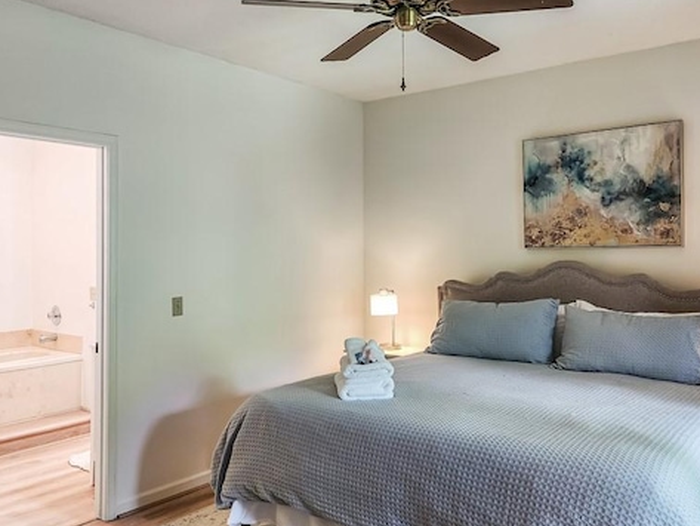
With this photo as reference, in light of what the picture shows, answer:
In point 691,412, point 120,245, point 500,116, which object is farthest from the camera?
point 500,116

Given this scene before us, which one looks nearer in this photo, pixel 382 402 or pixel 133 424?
pixel 382 402

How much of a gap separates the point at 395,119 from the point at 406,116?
0.10m

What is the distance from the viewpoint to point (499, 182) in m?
4.13

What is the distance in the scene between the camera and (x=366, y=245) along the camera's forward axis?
16.2 feet

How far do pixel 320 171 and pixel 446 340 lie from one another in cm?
168

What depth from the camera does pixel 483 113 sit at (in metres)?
4.20

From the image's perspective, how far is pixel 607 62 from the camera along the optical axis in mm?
3592

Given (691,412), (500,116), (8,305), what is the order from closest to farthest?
(691,412)
(500,116)
(8,305)

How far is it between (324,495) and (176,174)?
2.14m

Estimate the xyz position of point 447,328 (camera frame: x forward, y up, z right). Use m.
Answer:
(3.74, -0.42, 0.63)

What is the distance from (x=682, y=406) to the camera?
2.31 m

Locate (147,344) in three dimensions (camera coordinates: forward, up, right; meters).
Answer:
(3.47, -0.46, -1.14)

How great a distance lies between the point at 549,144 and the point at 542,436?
2.40 m

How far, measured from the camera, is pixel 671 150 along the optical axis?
3.33 meters

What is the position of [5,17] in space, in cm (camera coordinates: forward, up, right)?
(290, 117, -163)

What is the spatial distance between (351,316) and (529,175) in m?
1.83

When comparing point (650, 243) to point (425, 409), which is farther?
point (650, 243)

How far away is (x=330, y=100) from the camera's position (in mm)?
4616

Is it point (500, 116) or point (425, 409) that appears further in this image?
point (500, 116)

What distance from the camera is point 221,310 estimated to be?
12.6ft

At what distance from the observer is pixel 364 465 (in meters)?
2.22

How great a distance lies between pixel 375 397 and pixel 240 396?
1.65m
